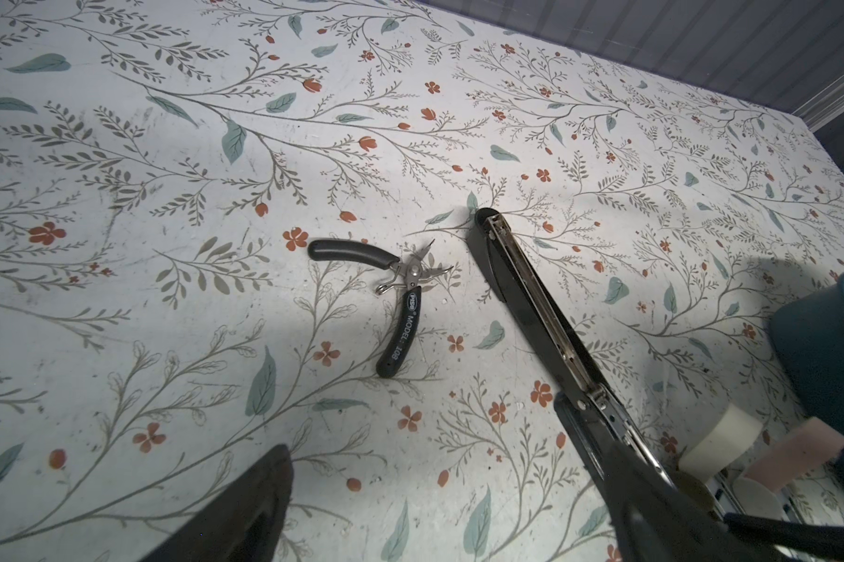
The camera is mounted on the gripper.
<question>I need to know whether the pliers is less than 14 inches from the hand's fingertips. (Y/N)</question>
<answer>Y</answer>
